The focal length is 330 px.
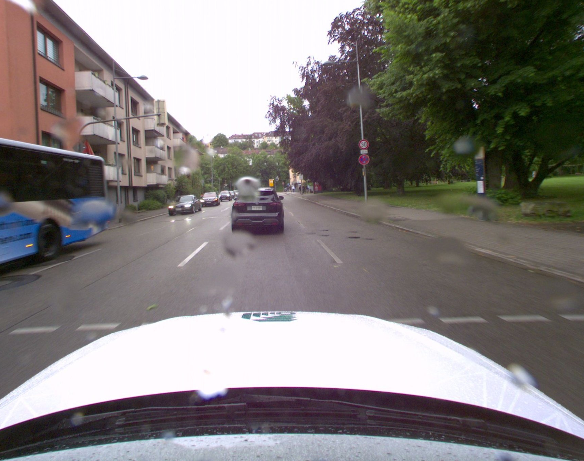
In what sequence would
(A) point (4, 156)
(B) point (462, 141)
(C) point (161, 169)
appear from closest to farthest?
(A) point (4, 156), (B) point (462, 141), (C) point (161, 169)

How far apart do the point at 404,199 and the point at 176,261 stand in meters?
19.4

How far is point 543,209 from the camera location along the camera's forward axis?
11.0 m

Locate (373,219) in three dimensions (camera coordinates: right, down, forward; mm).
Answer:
(3609, -526, 15352)

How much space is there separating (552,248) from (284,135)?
1552 inches

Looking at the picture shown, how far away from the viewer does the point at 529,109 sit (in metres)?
13.1

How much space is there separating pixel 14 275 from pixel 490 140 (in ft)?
60.2

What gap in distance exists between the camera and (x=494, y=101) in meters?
14.8

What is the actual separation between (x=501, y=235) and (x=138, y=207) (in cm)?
2938

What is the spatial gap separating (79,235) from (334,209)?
55.8ft

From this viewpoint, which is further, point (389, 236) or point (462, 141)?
point (462, 141)

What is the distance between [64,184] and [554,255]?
41.4ft

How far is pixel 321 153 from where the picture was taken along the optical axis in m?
31.5

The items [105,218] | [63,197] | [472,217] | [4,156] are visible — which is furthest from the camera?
[472,217]

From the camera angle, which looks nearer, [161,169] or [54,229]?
[54,229]

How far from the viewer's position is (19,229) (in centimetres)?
692

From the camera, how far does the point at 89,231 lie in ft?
32.1

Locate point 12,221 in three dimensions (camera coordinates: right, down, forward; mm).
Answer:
(-6169, -185, 6784)

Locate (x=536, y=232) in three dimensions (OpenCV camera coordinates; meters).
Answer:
(6.44, -0.01, 9.46)

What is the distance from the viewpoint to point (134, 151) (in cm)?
2834

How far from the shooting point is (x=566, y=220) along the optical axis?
10.7 metres

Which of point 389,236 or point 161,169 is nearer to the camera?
point 389,236

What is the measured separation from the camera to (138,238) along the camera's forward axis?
36.7ft
